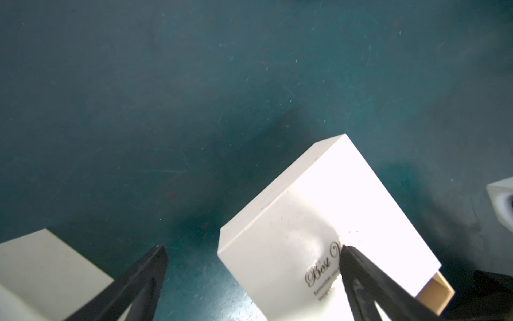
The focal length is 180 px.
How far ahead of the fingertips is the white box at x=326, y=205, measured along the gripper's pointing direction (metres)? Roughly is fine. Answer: about 0.01 m
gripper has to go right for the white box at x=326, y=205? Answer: yes
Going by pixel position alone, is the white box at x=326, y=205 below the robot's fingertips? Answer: no
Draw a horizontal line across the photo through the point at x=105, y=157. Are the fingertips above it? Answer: no
